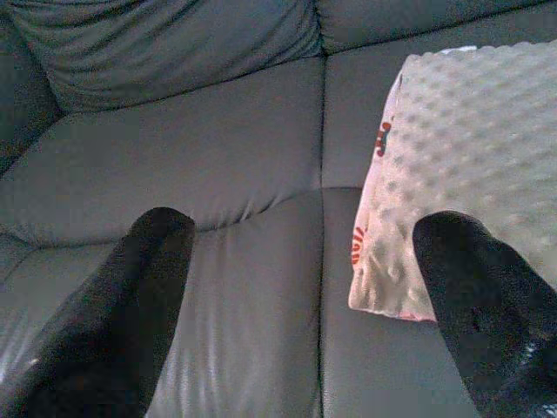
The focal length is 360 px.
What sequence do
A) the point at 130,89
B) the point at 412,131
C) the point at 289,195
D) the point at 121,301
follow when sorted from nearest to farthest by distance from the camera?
the point at 121,301 → the point at 412,131 → the point at 289,195 → the point at 130,89

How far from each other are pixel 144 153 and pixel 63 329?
0.50 m

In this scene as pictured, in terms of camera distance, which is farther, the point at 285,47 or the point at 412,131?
the point at 285,47

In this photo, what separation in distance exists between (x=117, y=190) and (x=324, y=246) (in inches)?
12.27

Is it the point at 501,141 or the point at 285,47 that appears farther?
the point at 285,47

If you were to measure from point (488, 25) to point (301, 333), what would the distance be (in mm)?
461

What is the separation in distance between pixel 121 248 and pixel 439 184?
8.54 inches

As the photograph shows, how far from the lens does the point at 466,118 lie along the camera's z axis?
0.903 ft

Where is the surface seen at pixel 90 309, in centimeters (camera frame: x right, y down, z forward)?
(-3.2, 1.7, 5.9)

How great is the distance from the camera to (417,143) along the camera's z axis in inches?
10.81

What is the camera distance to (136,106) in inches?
24.15

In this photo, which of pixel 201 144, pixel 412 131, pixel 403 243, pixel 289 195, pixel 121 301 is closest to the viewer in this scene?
pixel 121 301

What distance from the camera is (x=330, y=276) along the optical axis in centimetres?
30.3

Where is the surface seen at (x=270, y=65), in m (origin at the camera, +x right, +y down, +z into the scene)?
(-0.019, -0.232, 0.571)

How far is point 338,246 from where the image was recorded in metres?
0.32

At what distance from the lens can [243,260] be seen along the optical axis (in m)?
0.34

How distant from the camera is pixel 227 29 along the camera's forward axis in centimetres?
54.2

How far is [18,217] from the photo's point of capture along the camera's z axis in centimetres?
50.7

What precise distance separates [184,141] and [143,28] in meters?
0.20

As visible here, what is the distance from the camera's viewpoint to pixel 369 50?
51.9 cm

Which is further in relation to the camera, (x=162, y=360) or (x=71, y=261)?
(x=71, y=261)

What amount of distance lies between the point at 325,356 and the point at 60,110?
27.79 inches

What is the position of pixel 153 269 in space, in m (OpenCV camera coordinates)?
(-0.026, 0.012, 0.072)
